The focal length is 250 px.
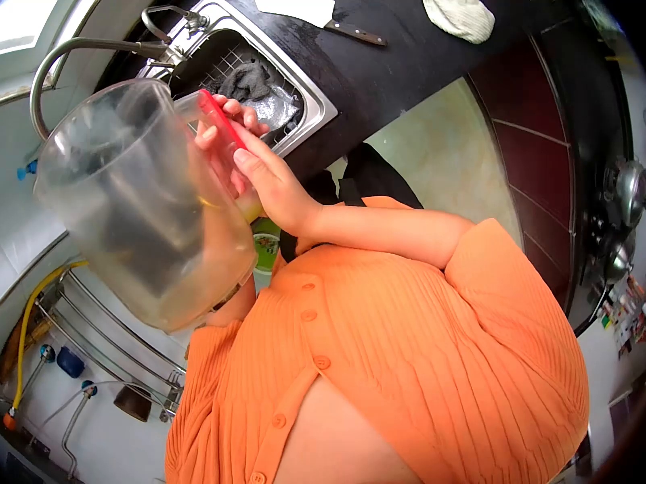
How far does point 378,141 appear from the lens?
1.212m

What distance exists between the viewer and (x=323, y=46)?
0.375 metres

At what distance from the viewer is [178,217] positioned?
1.597 feet

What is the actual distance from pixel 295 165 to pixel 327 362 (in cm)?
42.6

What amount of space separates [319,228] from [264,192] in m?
0.071

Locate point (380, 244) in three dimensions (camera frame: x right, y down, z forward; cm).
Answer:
(6.6, 0.3, 28.2)

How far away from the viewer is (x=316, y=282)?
10.59 inches

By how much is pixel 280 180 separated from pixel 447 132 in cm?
128.5

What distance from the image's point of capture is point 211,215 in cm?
27.0

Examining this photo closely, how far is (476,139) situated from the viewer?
1.173m

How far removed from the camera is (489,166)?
1.251 meters

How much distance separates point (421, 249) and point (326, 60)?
0.398 metres

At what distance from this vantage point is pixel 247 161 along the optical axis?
0.234 m

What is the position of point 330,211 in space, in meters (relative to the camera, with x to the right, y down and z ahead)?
(0.008, -0.034, 0.272)

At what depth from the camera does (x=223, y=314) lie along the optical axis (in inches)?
13.01

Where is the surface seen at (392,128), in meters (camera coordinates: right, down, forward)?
(0.374, -0.584, 1.165)

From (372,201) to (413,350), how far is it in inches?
11.49
